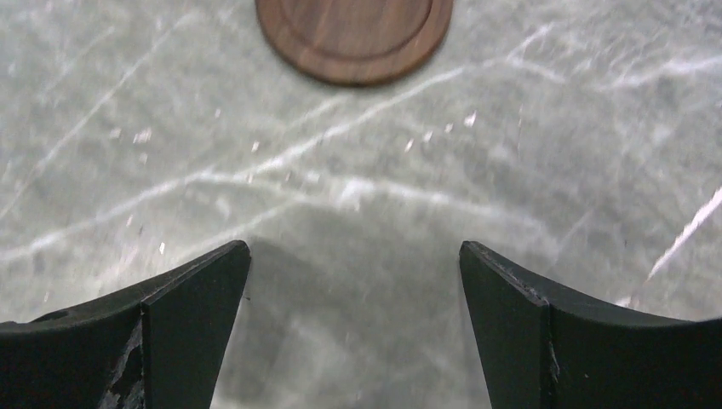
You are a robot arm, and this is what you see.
- Tell me the distance from the camera to the dark brown coaster seen at column 354, row 34. (Unit: mm)
- 163 mm
- Determine whether the gripper is lined up with the dark brown coaster seen at column 354, row 34 to a tolerance of 23 mm.
- no
